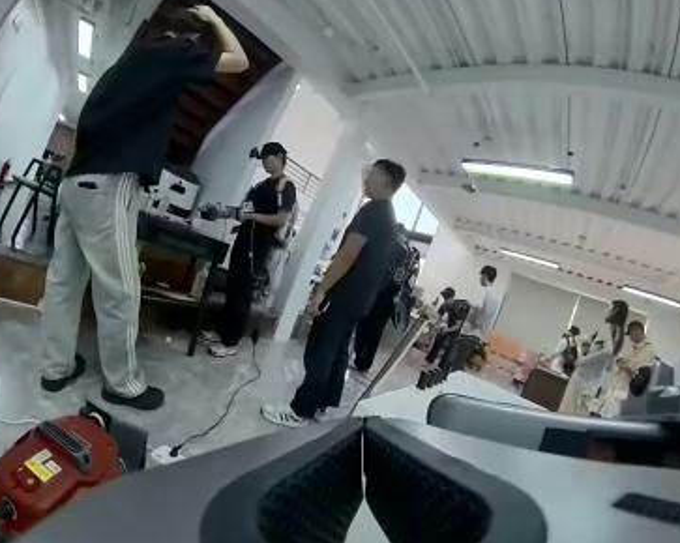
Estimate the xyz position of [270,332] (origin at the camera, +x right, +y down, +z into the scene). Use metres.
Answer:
(-0.738, 0.642, 2.946)

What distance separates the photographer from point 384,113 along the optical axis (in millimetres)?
3087

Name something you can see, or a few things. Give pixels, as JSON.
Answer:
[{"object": "vacuum cleaner", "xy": [53, 469]}]

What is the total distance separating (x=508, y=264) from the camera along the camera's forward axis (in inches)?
184.13

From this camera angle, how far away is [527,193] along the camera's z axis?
10.175 ft

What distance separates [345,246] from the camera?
146.0 cm

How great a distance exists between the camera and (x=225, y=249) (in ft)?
6.065

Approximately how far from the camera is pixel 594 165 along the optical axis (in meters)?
2.155

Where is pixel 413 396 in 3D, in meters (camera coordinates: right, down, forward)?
(0.302, 0.523, 1.104)

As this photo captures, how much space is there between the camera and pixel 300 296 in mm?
3083

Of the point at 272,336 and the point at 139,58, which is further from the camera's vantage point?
the point at 272,336

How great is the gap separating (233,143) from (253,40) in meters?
1.061

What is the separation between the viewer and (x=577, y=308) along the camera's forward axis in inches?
160.66

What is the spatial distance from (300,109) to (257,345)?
303.0 cm

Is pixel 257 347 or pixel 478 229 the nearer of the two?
pixel 257 347

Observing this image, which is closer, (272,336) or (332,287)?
(332,287)

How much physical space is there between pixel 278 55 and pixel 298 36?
40.6 centimetres

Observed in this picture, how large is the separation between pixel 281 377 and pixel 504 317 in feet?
14.787
